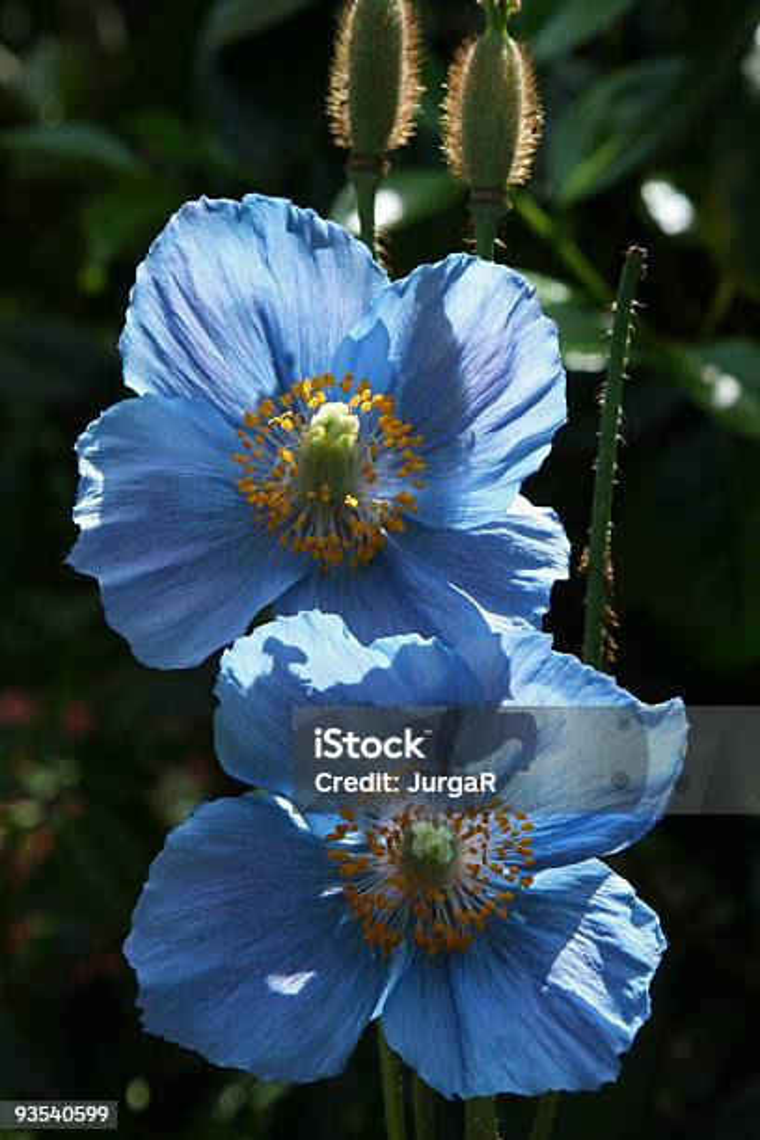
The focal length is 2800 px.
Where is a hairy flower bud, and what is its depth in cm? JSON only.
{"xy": [492, 112], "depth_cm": 45.2}
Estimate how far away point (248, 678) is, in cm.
41.8
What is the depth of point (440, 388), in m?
0.47
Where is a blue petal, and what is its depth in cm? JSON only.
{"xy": [447, 580], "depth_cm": 45.2}
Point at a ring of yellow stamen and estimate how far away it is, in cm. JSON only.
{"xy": [433, 872], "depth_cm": 44.2}
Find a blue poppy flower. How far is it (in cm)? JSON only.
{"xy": [407, 883], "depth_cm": 44.6}
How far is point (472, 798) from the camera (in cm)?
44.6
